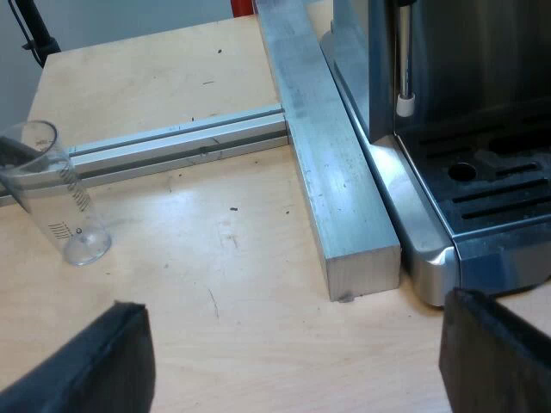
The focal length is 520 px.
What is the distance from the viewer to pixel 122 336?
102 millimetres

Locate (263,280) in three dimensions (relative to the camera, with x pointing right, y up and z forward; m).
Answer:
(-0.015, -0.047, 0.402)

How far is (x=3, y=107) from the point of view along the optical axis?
977 millimetres

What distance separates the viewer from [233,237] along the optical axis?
17.21 inches

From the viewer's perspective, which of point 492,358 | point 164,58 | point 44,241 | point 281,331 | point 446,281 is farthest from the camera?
point 164,58

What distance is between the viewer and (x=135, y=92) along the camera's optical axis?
1.988 ft

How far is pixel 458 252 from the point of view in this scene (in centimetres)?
32.9

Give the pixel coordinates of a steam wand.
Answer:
(405,104)

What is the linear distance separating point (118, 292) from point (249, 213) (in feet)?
0.410

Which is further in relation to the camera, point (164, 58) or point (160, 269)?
point (164, 58)

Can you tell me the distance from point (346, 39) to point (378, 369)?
0.261 metres

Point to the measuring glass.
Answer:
(51, 194)

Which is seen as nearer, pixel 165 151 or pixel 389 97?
pixel 389 97

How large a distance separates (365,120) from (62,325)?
283 millimetres

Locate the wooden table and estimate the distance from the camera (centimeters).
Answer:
[171,68], 63.2 centimeters

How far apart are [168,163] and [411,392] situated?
1.001 ft

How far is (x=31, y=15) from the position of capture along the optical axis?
819 millimetres

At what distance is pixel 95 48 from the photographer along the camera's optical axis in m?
0.693

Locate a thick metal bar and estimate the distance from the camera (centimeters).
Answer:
[331, 163], 40.4 centimeters

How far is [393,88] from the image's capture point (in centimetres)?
38.1

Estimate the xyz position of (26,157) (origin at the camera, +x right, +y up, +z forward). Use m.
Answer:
(-0.189, 0.046, 0.389)
